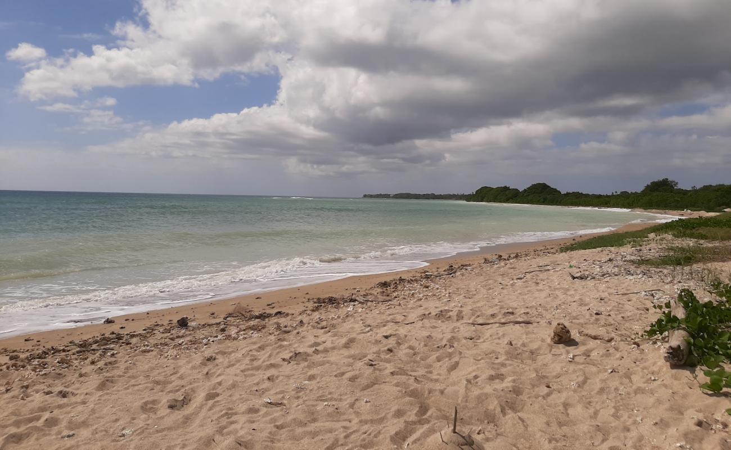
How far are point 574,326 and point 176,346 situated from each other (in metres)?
5.89

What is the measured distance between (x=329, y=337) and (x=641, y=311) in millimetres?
4779

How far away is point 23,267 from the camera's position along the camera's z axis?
12.7 m

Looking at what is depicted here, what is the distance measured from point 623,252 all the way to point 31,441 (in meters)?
13.7

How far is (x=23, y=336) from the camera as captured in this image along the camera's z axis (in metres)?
6.94

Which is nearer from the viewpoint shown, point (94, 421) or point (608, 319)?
point (94, 421)

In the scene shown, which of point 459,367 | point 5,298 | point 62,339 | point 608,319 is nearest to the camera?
point 459,367

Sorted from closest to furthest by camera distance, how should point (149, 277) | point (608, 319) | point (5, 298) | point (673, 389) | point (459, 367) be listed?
point (673, 389) → point (459, 367) → point (608, 319) → point (5, 298) → point (149, 277)

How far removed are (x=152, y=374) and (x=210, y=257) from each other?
10.9 m

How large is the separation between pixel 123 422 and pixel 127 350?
244cm

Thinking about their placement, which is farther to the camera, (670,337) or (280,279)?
(280,279)

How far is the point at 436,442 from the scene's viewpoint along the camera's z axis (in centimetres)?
328

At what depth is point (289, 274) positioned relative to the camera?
41.1 feet

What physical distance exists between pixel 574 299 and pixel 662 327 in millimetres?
2436

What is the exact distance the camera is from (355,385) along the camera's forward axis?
4.31m

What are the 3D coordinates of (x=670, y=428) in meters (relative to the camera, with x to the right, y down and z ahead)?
(2.57, 1.71, 3.27)

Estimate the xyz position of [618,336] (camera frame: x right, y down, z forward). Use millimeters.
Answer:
(3329, 1463, 5109)

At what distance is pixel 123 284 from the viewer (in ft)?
35.4

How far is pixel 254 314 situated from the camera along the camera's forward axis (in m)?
7.72

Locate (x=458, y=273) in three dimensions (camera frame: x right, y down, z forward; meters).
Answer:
(2.76, 1.44, 11.48)

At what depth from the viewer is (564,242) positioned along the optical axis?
66.8ft

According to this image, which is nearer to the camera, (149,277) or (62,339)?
(62,339)

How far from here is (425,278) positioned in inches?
439
